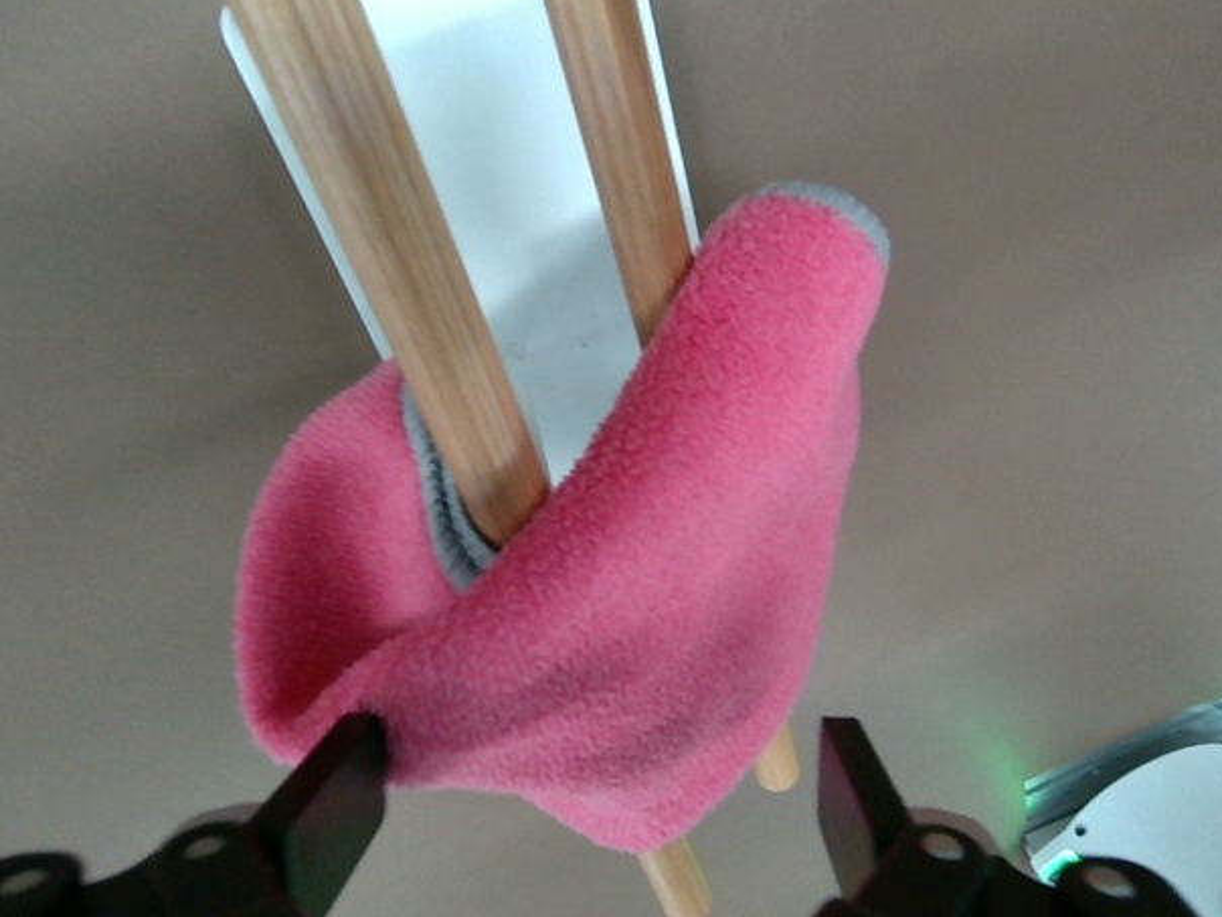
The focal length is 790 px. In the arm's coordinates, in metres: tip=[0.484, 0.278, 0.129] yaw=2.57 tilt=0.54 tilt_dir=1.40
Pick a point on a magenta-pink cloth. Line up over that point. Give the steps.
Magenta-pink cloth: at (630, 594)
Spot straight below the gripper: (604, 736)
Offset right in the picture ≈ 0.006 m
Offset up in the picture ≈ 0.044 m
Picture right, in the arm's axes = (cos(yaw), sin(yaw)) = (cos(2.57), sin(2.57)) = (-0.841, 0.541)
Picture up, in the arm's axes = (-sin(yaw), cos(yaw)) = (-0.541, -0.841)
Move = offset right * picture right + offset up * picture up = 0.006 * (-0.841, 0.541) + 0.044 * (-0.541, -0.841) = (-0.029, -0.034) m
Target = tip + move = (0.484, 0.278) + (-0.029, -0.034) = (0.455, 0.244) m
Length of the move = sqrt((-0.029)^2 + (-0.034)^2) = 0.045 m
Already lined up (within 0.02 m)? 0.045 >= 0.02, so no
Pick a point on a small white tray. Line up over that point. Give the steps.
Small white tray: at (508, 211)
Spot straight below the gripper: (604, 736)
Offset right in the picture ≈ -0.001 m
Offset up in the picture ≈ 0.072 m
Picture right, in the arm's axes = (cos(yaw), sin(yaw)) = (cos(2.57), sin(2.57)) = (-0.841, 0.541)
Picture up, in the arm's axes = (-sin(yaw), cos(yaw)) = (-0.541, -0.841)
Move = offset right * picture right + offset up * picture up = -0.001 * (-0.841, 0.541) + 0.072 * (-0.541, -0.841) = (-0.038, -0.061) m
Target = tip + move = (0.484, 0.278) + (-0.038, -0.061) = (0.446, 0.217) m
Length of the move = sqrt((-0.038)^2 + (-0.061)^2) = 0.072 m
Already lined up (within 0.02 m)? 0.072 >= 0.02, so no
